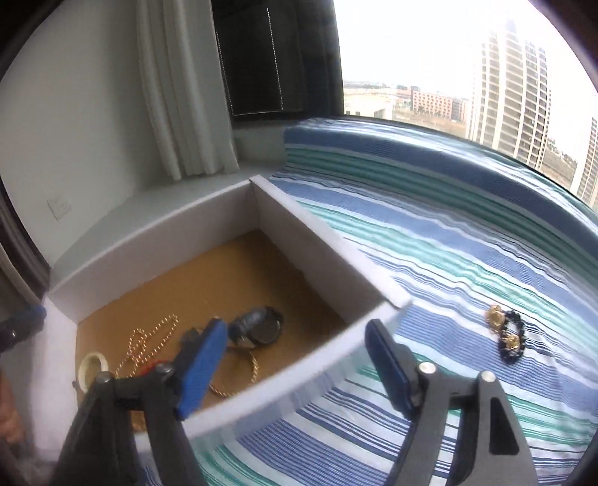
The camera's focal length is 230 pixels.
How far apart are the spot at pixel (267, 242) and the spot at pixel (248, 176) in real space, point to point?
0.311 m
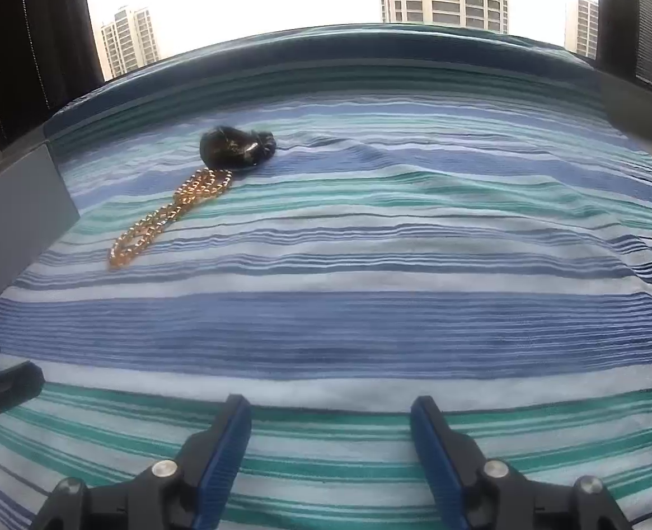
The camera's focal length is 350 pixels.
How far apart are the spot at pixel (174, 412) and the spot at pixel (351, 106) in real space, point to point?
0.478 m
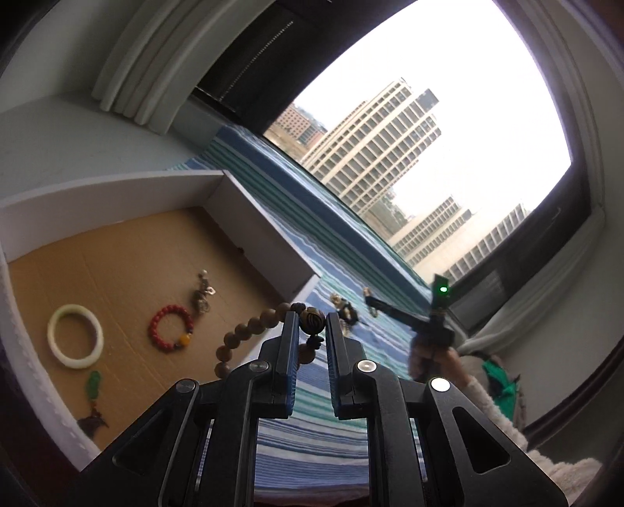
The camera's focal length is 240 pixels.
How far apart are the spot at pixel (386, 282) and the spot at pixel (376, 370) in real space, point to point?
0.977 m
